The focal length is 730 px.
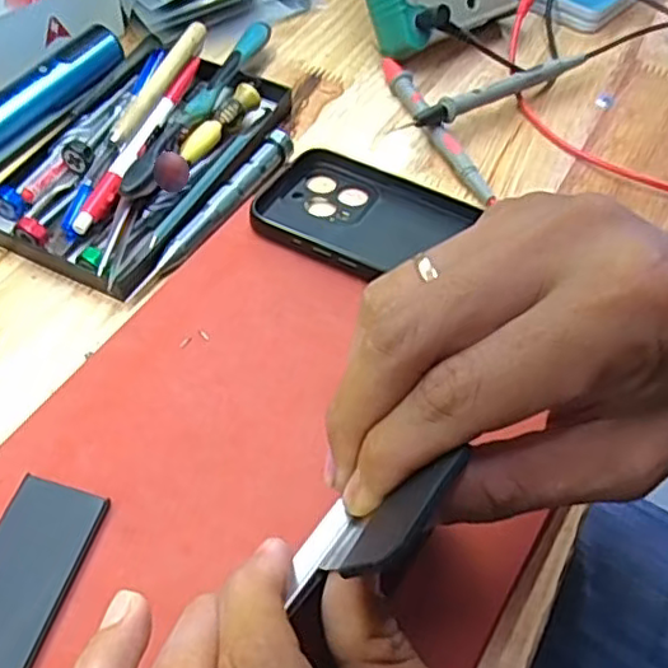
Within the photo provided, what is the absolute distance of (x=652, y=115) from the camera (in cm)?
46.0

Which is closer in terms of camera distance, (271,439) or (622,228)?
(622,228)

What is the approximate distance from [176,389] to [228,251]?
0.085 m

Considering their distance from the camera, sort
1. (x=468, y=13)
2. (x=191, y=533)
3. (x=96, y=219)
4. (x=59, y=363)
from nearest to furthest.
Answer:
(x=191, y=533) → (x=59, y=363) → (x=96, y=219) → (x=468, y=13)

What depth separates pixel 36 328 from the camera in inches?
12.96

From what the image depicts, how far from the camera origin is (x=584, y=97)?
1.533 feet

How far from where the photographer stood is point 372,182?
1.308 feet

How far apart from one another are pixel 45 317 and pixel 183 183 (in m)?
0.102

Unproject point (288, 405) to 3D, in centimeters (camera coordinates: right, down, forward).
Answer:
(-2.0, 3.0, 30.3)

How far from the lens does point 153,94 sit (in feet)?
1.285

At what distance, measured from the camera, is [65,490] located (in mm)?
265

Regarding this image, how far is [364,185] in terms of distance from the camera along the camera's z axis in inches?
15.74

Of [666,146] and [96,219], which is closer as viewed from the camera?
[96,219]

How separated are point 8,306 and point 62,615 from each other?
0.158 meters

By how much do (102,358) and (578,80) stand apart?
0.344 m

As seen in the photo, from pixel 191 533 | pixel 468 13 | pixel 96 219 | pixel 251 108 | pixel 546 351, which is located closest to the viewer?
pixel 546 351

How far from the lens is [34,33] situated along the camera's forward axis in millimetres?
434

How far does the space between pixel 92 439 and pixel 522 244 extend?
0.616 feet

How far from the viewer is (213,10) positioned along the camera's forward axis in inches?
18.14

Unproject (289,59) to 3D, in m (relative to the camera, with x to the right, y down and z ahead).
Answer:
(-0.030, -0.177, 0.476)

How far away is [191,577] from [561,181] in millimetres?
296

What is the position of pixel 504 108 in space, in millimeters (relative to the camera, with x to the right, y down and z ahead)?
(100, -134, 453)

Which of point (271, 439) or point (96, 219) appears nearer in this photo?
point (271, 439)
